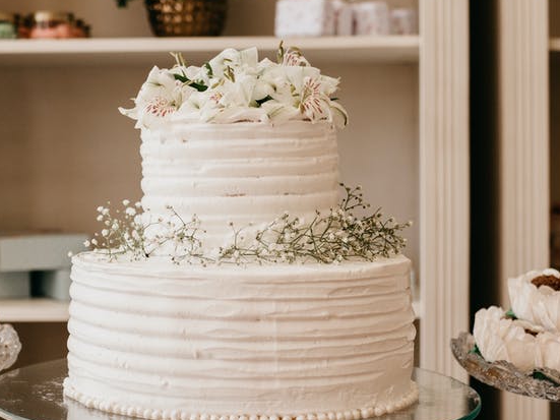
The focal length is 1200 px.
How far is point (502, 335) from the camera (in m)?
1.123
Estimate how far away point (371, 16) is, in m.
2.199
